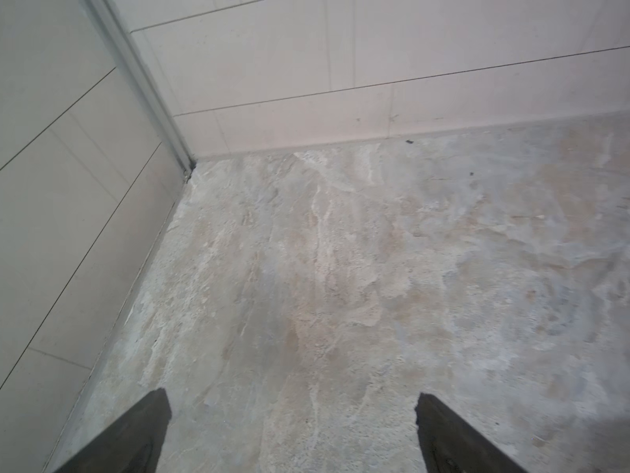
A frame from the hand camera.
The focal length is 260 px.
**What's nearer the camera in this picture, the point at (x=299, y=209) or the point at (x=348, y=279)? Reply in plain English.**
Going with the point at (x=348, y=279).

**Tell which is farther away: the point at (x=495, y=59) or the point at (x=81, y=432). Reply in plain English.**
It's the point at (x=495, y=59).

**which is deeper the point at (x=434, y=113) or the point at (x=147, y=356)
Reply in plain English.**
the point at (x=434, y=113)

